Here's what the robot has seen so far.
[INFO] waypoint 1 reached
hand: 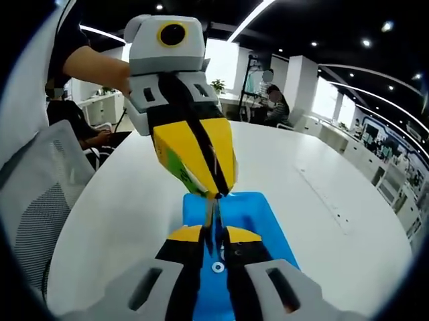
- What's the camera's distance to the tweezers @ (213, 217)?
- The tweezers @ (213, 217) sit about 3.8 in away.
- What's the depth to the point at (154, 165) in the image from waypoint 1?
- 12.8 in or so.
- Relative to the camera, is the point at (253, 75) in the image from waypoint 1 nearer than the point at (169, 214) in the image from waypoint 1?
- No.
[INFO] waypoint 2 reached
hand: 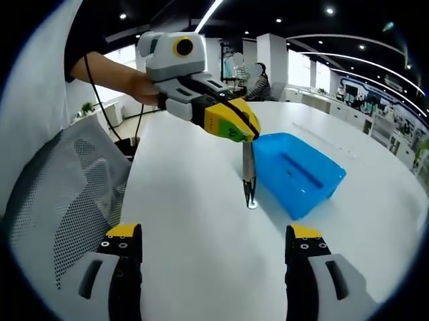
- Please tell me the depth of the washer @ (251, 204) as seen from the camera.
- Approximately 7.7 in.
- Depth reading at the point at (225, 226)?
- 6.6 in.
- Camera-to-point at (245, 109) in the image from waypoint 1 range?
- Looks like 86.9 in.
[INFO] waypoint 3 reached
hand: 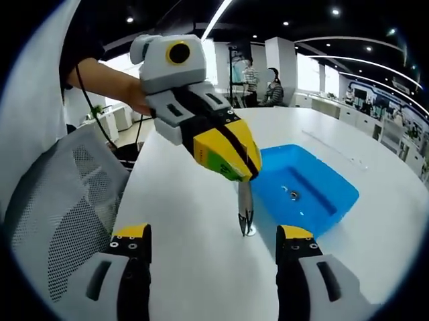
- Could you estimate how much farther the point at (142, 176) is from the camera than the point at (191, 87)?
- About 5.3 in.
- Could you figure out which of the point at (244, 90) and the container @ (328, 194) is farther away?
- Probably the point at (244, 90).
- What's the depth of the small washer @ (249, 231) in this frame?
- I'd say 6.3 in.
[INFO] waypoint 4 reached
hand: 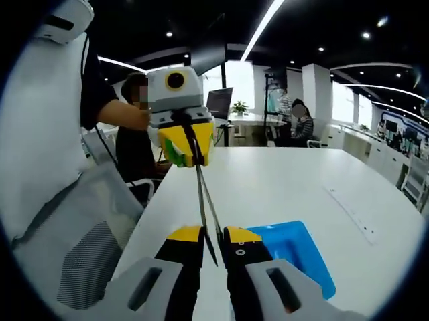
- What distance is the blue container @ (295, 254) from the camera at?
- Somewhere near 7.6 in.
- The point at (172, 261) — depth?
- 2.3 in from the camera.
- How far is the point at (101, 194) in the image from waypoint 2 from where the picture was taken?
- The camera is 7.8 in from the point at (101, 194) in the image from waypoint 2.
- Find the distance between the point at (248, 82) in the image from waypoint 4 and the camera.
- The camera is 155.1 in from the point at (248, 82) in the image from waypoint 4.
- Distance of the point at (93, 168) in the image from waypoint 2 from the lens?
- The point at (93, 168) in the image from waypoint 2 sits about 8.0 in away.
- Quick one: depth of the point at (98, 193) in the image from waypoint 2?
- Its depth is about 7.6 in.
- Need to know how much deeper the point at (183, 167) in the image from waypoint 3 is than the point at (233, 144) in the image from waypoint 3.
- Close to 7.4 in.
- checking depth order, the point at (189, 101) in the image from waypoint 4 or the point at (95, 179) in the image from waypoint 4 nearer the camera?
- The point at (189, 101) in the image from waypoint 4 is the nearer one.
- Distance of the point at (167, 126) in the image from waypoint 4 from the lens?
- 5.5 in from the camera.
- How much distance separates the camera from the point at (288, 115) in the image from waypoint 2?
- 24.0 in or so.
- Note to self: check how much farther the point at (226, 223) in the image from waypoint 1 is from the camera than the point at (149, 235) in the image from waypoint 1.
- By about 1.6 in.
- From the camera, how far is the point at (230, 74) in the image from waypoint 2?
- That's 69.3 in.
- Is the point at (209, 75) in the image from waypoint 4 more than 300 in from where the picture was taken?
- No.
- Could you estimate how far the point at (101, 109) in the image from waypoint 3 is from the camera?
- Close to 103.8 in.
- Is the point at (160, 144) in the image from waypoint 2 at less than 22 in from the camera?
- Yes.
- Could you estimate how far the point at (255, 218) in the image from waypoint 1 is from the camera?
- The point at (255, 218) in the image from waypoint 1 sits about 8.4 in away.
